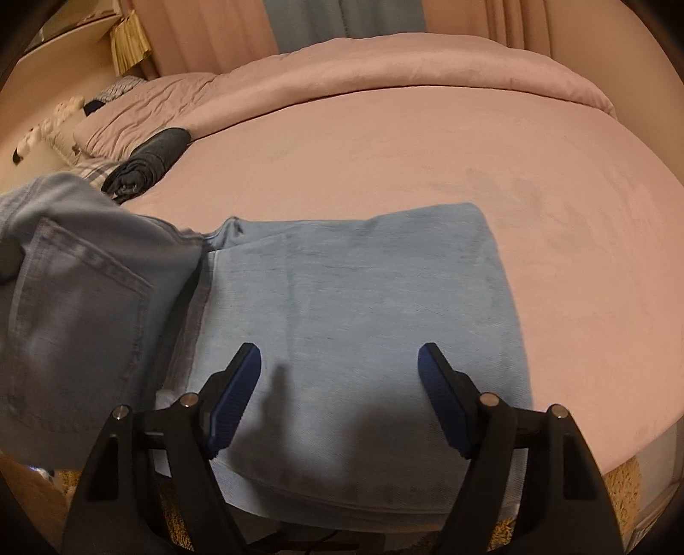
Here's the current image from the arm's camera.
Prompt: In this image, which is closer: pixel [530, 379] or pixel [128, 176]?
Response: pixel [530, 379]

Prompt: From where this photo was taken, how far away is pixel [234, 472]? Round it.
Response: It's about 11 cm away.

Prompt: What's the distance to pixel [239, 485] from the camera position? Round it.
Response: 11 cm or so.

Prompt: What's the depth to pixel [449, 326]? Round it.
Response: It's about 14 cm away.

